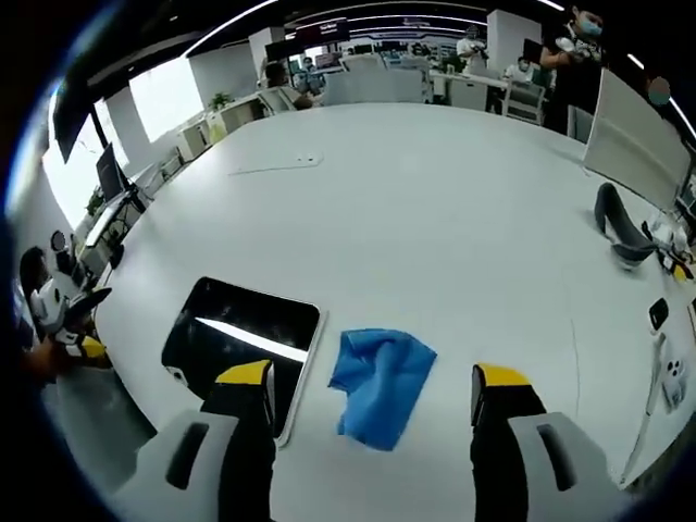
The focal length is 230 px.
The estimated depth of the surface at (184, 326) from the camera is 10 inches.
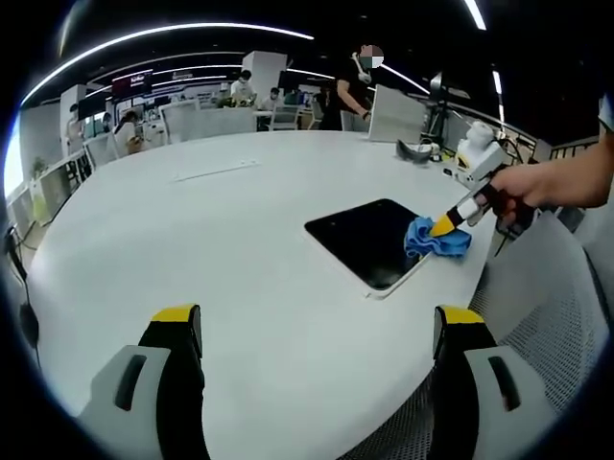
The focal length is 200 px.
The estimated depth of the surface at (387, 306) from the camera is 8 inches.
